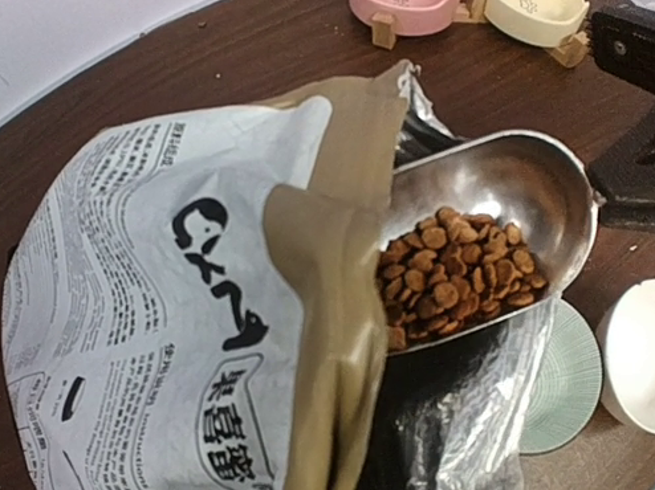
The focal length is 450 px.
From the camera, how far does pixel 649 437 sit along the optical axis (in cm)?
28.8

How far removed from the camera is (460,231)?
0.14 m

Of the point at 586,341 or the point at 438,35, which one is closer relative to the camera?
the point at 586,341

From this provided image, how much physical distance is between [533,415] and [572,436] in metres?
0.04

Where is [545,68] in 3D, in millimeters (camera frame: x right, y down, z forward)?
(248, -204, 443)

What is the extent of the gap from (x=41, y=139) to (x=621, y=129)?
64.7 cm

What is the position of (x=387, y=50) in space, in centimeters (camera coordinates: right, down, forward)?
(6.6, -21.1, 45.3)

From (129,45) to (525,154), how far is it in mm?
517

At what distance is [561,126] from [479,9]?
0.17 m

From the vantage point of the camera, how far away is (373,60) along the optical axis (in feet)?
1.47

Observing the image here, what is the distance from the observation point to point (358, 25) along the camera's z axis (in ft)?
1.55

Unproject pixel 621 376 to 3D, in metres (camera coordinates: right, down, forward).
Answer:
(0.238, 0.101, 0.296)

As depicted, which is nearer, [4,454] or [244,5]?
[4,454]

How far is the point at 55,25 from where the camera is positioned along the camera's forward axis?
429mm

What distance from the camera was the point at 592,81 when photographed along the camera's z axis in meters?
0.44

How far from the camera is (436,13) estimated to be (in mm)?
414

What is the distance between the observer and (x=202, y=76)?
1.475ft

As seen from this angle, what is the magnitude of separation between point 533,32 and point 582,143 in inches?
5.40

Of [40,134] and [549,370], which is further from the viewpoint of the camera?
[40,134]

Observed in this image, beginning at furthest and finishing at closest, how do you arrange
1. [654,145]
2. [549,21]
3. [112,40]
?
[112,40]
[549,21]
[654,145]

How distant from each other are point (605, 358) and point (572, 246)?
0.609 feet

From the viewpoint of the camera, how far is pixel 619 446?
287 millimetres

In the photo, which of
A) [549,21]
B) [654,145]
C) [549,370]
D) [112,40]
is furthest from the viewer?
[112,40]
